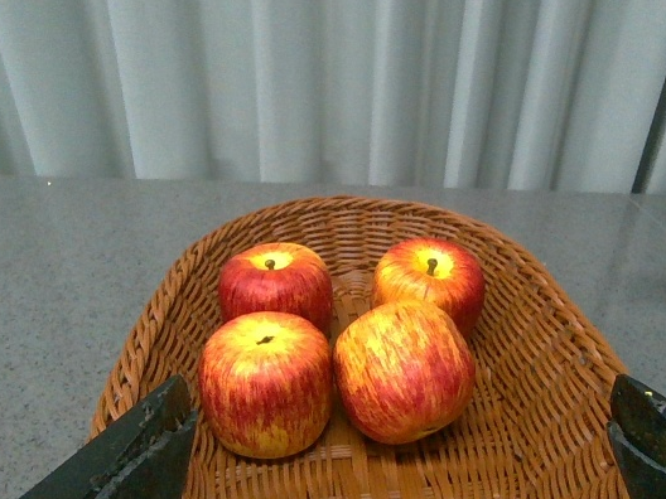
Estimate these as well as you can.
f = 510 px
the redder apple located at x=264, y=364 ahead of fingertips along the gripper's pointing direction (centimeters) = 10.1
planar fingertip move to the brown wicker basket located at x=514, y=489 (centimeters; positive means left and down) = -7.2, 14.0
side shift to align with the redder apple located at x=264, y=364 (centimeters; count left as positive) = 4.6
end effector to the brown wicker basket axial (centimeters) = 8.0
